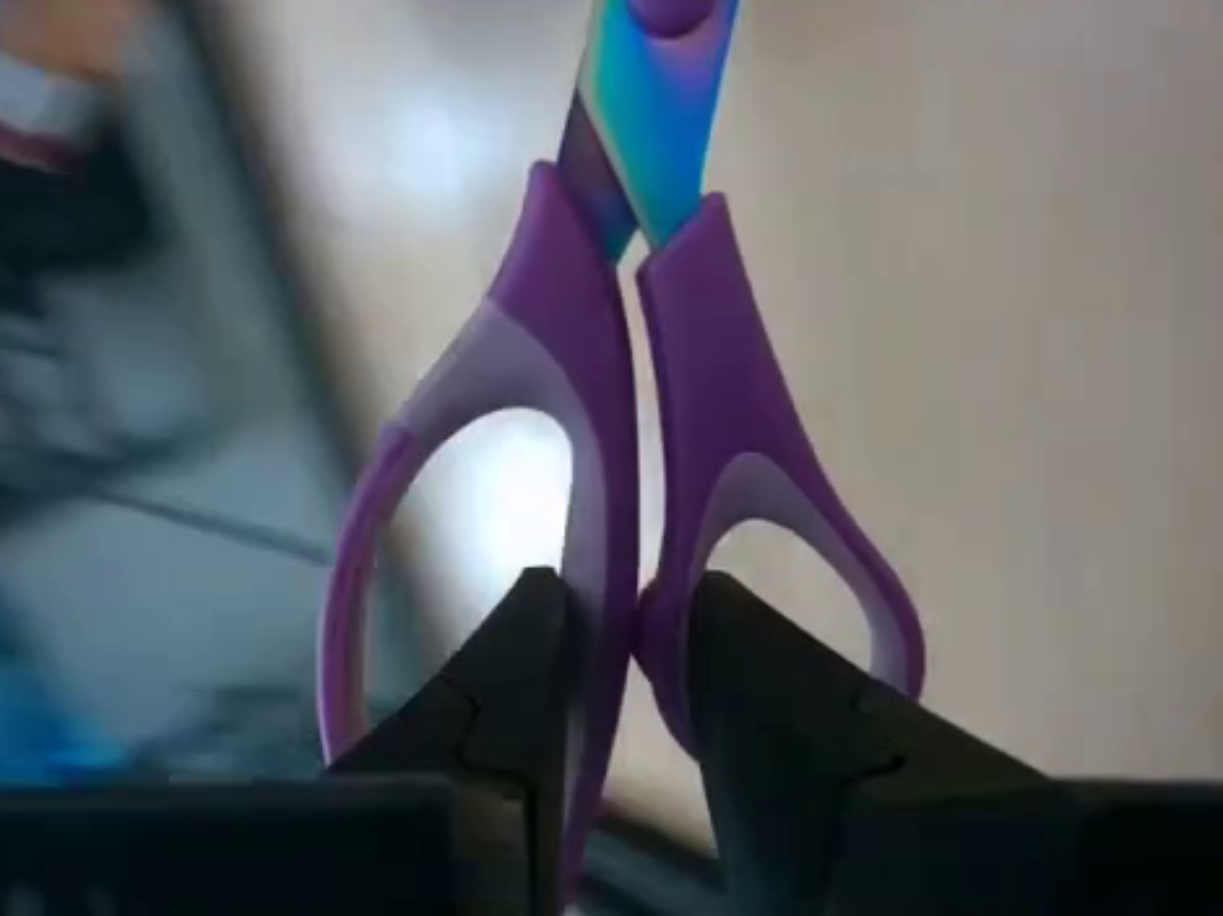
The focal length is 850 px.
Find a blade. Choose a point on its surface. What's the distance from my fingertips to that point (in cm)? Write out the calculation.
Where the fingertips would meet: at (629, 609), depth ≈ 11.0 cm
Blade: at (654, 79), depth ≈ 8.6 cm
Forward = object depth - fingertip depth = 8.6 - 11.0 = -2.4 cm
Right of the fingertips ≈ 0.1 cm
Down from the fingertips ≈ -5.8 cm
Distance = sqrt(forward^2 + right^2 + down^2) = sqrt((-2.4)^2 + 0.1^2 + (-5.8)^2) = 6.3 cm
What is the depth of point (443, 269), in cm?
29.1
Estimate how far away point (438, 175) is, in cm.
27.5
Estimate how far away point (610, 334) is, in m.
0.093
